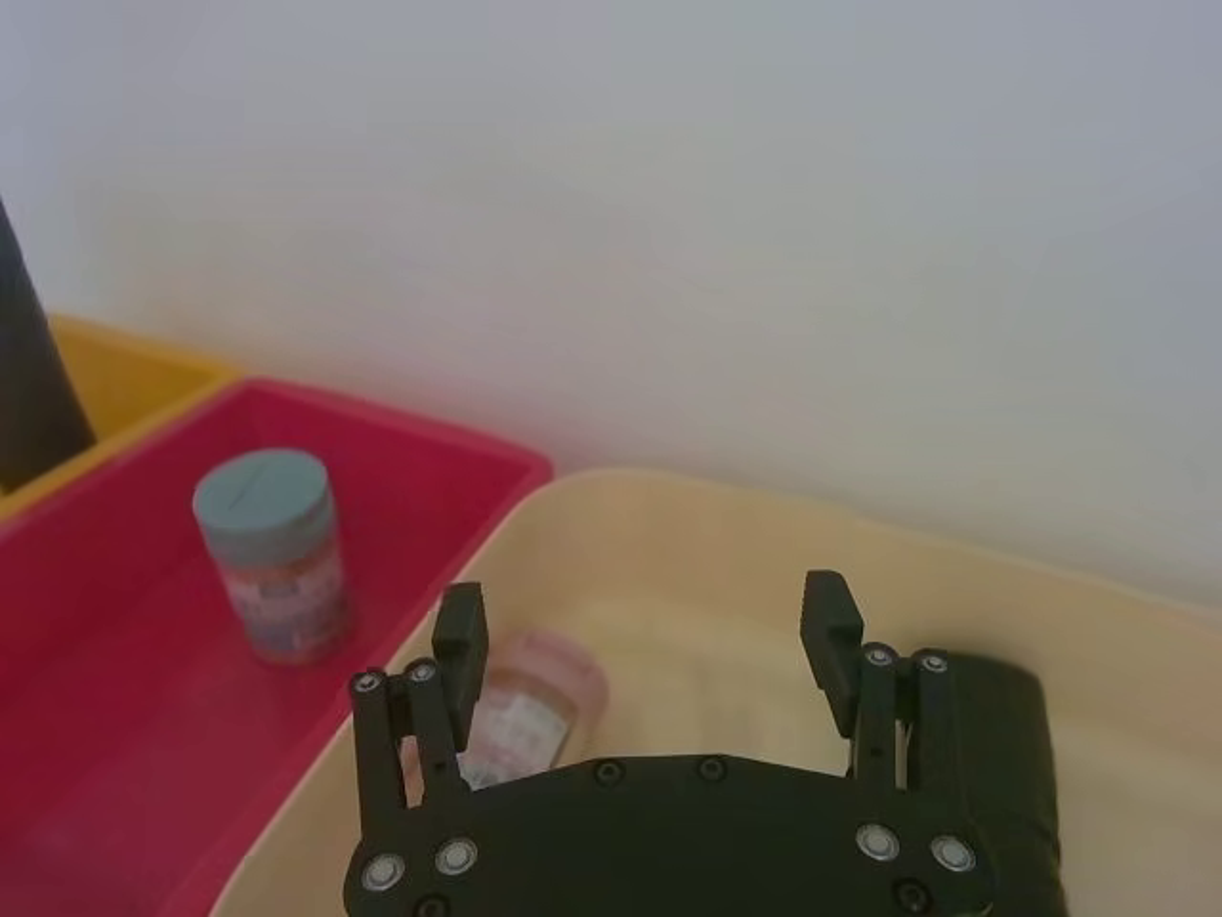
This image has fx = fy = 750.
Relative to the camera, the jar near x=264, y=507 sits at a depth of 278 millimetres.
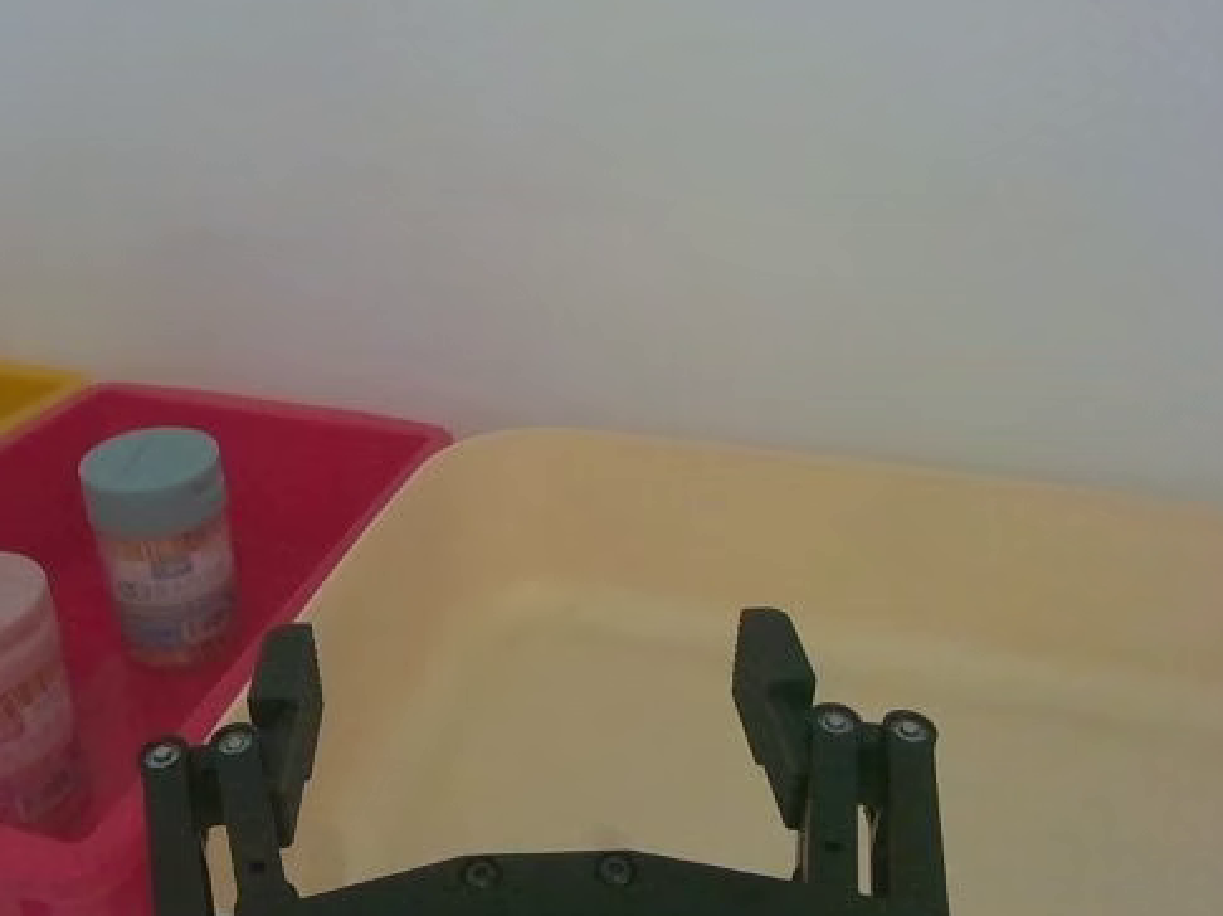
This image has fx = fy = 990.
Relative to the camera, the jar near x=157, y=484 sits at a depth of 339 millimetres.
